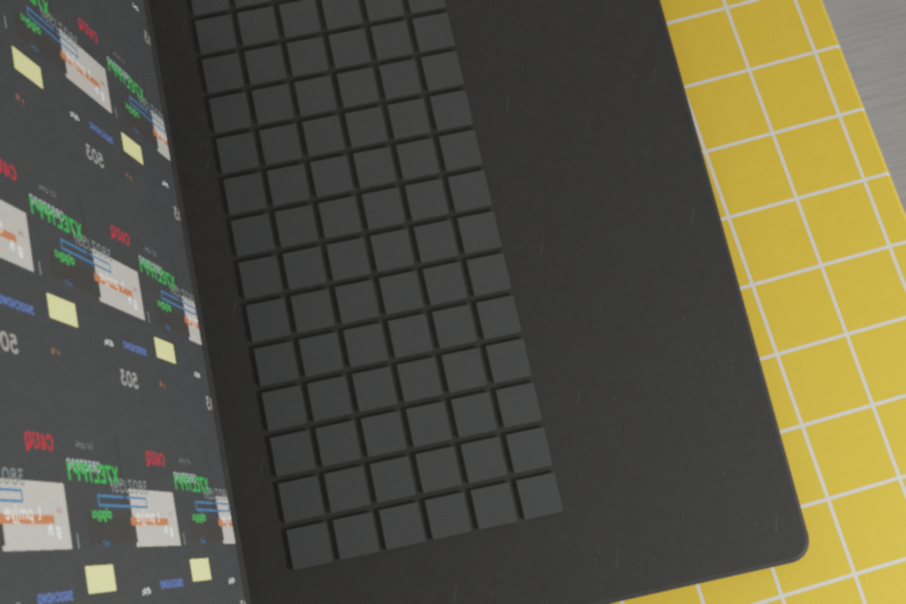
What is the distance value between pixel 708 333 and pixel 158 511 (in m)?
0.236

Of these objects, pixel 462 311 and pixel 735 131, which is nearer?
pixel 462 311

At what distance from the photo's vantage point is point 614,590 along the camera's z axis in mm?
467

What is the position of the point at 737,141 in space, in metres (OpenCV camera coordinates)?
(0.128, -0.072, 0.523)

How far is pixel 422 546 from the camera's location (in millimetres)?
470

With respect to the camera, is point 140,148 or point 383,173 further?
point 383,173

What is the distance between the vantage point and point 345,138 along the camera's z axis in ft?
1.669

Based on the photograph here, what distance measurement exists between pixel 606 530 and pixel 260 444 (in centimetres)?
14.5

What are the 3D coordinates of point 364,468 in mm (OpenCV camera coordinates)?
(-36, 68, 477)

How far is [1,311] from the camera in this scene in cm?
31.8

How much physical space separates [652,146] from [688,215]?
34 mm

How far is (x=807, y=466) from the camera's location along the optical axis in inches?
19.30

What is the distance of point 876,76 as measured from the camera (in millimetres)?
1503

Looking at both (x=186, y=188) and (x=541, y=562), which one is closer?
(x=541, y=562)

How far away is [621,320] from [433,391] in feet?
0.278

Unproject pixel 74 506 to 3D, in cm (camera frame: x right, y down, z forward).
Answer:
(-10.8, 5.8, 33.3)

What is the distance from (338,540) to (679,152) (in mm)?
220

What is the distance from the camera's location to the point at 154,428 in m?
0.406

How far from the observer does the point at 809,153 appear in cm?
52.2

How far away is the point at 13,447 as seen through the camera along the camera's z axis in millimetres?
307

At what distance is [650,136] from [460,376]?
0.444 ft
